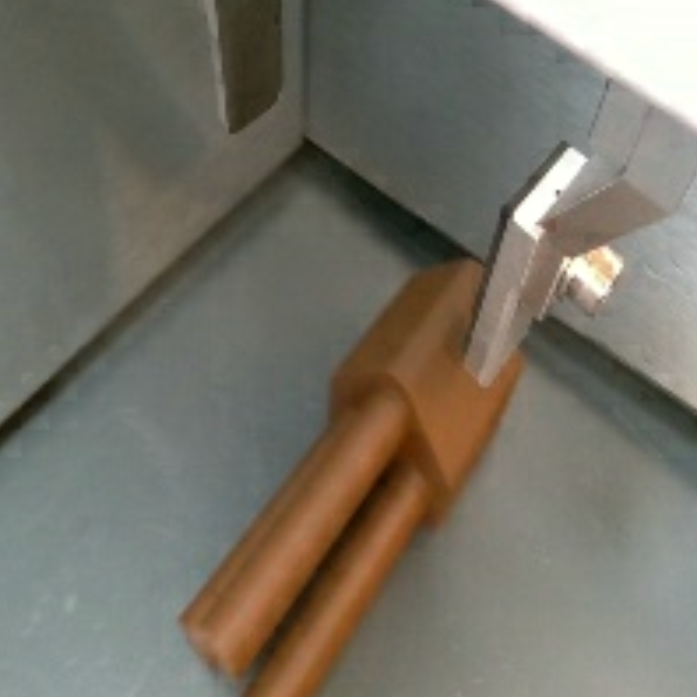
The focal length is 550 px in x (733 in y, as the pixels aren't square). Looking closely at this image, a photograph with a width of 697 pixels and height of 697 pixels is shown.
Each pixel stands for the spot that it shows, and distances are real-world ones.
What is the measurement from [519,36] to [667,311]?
3.30 inches

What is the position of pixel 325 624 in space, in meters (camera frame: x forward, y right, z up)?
(0.126, -0.005, -0.047)

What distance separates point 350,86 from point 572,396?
11.8 cm

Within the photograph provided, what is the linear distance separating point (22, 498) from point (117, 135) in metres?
0.087

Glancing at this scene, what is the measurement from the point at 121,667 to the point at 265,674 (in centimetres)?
3.9

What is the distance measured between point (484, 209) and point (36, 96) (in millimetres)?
146

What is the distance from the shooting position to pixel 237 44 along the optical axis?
131mm

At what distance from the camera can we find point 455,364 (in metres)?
0.143

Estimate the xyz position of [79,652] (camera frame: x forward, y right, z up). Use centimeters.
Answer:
(13.3, -6.6, -5.6)

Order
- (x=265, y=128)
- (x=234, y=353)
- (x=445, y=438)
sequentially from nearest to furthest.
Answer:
(x=445, y=438)
(x=234, y=353)
(x=265, y=128)

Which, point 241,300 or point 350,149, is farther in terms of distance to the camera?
point 350,149

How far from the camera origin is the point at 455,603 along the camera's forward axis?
5.83 inches

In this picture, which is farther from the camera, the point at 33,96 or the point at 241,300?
the point at 241,300

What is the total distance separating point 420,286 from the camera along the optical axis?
0.161 meters

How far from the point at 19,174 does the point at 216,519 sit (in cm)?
9.4

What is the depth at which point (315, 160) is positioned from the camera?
0.228 m

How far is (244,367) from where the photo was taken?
177mm

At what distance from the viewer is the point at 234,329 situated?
0.184 metres

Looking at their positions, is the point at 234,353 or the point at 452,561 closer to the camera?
the point at 452,561

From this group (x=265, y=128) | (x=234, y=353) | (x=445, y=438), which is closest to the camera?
(x=445, y=438)

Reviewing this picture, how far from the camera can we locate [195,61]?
188 mm

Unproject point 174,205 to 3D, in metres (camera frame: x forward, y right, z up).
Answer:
(0.184, -0.059, 0.036)

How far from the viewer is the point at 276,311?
189mm
